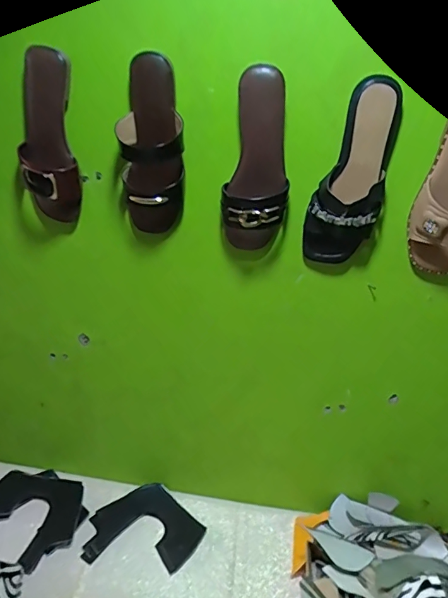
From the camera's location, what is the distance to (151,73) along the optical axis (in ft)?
1.808

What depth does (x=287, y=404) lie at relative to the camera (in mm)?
856

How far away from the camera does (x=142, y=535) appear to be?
33.68 inches

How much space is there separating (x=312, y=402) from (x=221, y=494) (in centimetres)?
29.7

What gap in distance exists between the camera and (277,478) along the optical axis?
0.913 metres

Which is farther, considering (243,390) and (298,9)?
(243,390)

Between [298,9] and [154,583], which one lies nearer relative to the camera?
[298,9]

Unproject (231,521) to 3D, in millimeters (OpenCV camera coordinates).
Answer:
(16, 440, 902)

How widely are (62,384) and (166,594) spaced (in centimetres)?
40.9

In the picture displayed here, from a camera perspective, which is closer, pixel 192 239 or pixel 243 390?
pixel 192 239

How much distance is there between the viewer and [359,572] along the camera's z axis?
72.4 cm

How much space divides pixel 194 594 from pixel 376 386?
0.470m

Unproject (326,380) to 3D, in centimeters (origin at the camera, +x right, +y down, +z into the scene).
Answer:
(18.2, 14.5, 80.7)

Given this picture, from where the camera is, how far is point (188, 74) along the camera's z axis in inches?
21.66

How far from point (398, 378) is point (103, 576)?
23.97 inches

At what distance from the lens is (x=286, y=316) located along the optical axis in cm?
76.6

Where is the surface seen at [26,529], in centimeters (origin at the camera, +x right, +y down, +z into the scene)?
(-35.9, 41.9, 82.8)

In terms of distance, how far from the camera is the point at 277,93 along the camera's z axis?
22.34 inches

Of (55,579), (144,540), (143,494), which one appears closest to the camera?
(55,579)

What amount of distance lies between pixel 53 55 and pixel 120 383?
567mm

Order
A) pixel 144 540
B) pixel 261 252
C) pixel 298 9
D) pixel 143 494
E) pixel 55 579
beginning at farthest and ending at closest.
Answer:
1. pixel 143 494
2. pixel 144 540
3. pixel 55 579
4. pixel 261 252
5. pixel 298 9

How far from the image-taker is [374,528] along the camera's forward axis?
813 mm

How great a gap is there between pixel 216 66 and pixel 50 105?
0.208 m
